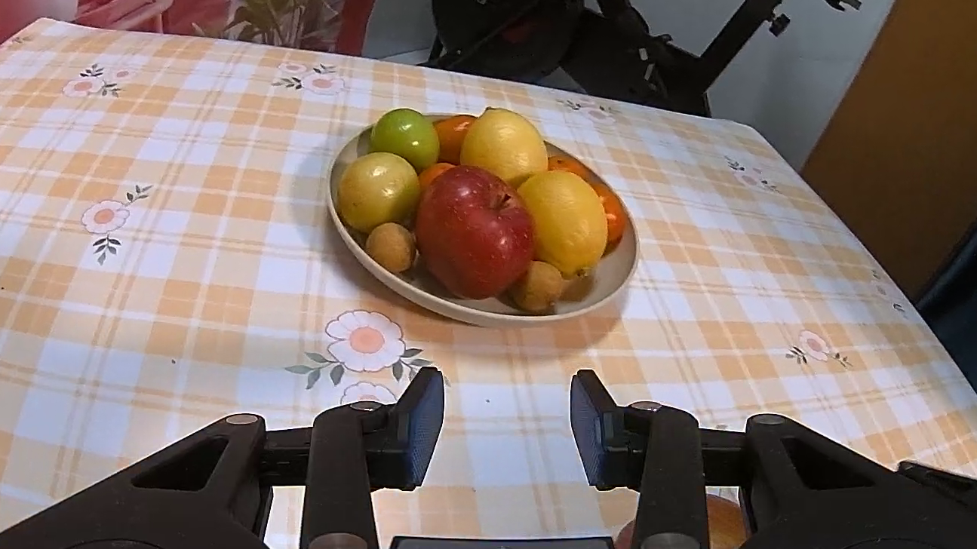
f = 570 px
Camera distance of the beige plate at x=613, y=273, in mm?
338 millimeters.
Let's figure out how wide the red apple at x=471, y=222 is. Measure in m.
0.063 meters.
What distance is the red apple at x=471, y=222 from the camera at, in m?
0.270 meters.
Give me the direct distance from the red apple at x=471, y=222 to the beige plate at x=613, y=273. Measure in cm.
11.0 centimeters.
